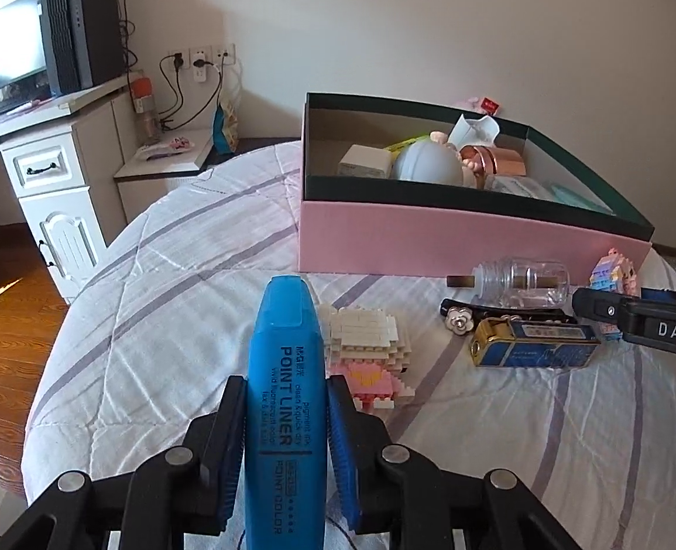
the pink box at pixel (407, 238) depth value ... 7.7 inches
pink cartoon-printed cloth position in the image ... Not found
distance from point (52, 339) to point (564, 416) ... 53.3 inches
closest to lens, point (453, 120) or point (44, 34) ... Point (453, 120)
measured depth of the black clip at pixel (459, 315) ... 7.1 inches
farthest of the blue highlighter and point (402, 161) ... Point (402, 161)
